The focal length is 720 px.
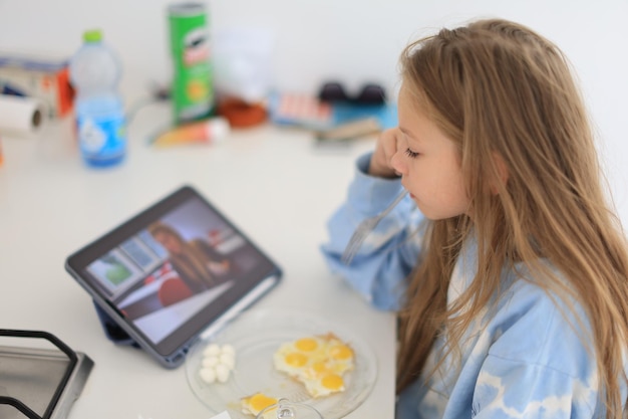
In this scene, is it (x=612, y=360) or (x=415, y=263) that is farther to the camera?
(x=415, y=263)

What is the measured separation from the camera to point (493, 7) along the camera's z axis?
1.43 metres

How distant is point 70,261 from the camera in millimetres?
902

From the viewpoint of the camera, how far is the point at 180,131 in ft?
4.78

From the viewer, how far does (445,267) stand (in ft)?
3.02

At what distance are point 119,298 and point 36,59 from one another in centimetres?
83

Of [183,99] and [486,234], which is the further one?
[183,99]

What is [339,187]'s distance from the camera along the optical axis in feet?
4.27

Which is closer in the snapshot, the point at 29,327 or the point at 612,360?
the point at 612,360

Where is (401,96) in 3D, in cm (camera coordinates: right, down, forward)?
(10, -13, 81)

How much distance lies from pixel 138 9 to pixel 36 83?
28 cm

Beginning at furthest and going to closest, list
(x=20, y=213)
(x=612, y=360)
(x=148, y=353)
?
(x=20, y=213) → (x=148, y=353) → (x=612, y=360)

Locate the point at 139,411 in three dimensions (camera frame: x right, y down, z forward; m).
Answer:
(-0.20, 0.23, 0.83)

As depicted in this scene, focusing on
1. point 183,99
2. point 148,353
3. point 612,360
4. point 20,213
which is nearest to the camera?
point 612,360

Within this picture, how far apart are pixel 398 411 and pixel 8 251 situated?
63cm

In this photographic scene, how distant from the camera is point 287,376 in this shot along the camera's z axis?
88 cm

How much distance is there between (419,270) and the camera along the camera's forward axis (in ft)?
3.26

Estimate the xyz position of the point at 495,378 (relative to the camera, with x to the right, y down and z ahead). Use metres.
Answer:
(0.19, 0.18, 0.77)

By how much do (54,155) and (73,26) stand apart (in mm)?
386

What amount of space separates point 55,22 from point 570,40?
111 cm

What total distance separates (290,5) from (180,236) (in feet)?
2.26

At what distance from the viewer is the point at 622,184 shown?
4.49 feet

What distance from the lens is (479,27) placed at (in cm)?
78
